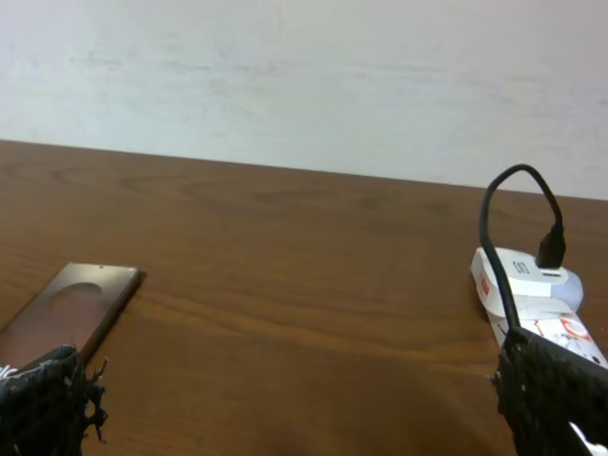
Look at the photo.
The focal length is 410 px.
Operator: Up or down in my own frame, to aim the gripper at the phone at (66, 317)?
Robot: Down.
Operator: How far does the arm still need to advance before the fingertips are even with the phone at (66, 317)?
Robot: 19.2 cm.
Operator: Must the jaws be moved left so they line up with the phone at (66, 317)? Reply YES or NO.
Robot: YES.
